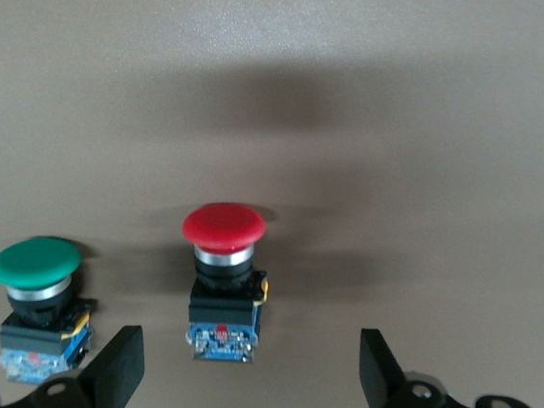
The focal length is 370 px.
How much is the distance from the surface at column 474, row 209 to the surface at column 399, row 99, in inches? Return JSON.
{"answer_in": 2.7}
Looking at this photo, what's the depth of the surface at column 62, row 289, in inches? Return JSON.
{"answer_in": 7.5}
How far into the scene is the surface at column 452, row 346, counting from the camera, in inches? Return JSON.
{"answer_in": 8.4}
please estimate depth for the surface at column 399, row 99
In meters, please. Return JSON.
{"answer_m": 0.168}
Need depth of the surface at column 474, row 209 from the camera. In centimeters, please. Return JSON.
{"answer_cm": 18.4}
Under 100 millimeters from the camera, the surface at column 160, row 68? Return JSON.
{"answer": false}
